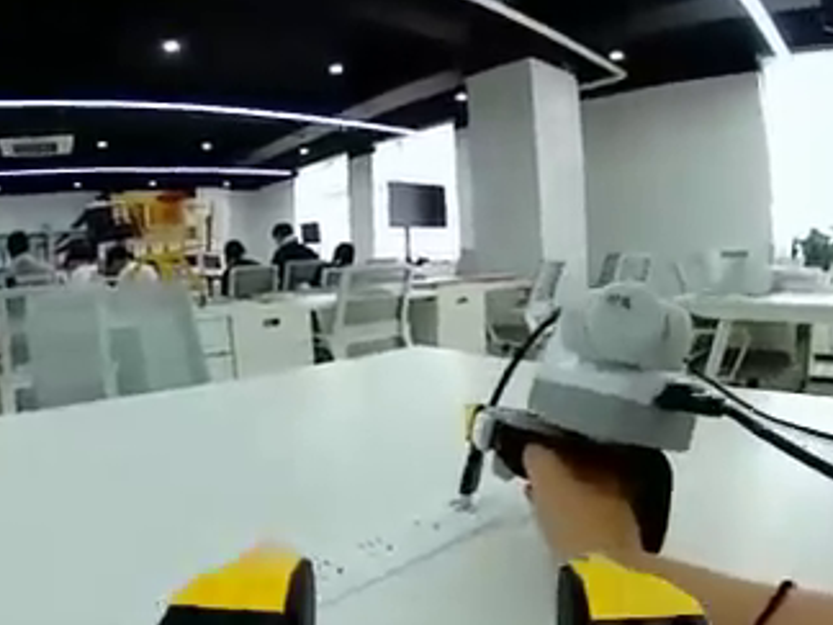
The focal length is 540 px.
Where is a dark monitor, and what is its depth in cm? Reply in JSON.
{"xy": [415, 201], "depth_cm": 421.4}
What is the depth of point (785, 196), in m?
3.789
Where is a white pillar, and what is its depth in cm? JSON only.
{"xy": [528, 207], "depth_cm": 414.0}
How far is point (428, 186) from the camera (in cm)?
429.9
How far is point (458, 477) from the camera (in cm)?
46.0
